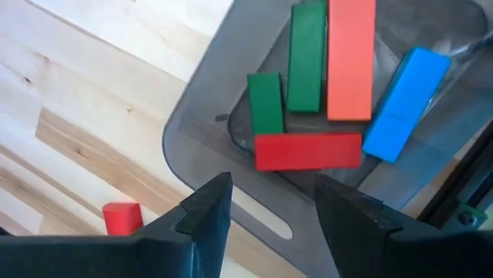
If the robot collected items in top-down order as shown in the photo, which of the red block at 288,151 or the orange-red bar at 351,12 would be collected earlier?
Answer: The orange-red bar.
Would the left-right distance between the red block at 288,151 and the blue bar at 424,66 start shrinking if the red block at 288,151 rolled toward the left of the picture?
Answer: No.
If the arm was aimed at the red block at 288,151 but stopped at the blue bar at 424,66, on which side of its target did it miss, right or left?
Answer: Right.
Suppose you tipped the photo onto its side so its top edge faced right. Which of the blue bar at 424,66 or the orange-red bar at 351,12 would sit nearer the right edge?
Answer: The orange-red bar.
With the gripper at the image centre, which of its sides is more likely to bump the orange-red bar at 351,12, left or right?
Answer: Right.
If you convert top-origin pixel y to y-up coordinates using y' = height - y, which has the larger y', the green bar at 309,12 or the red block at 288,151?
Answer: The green bar.
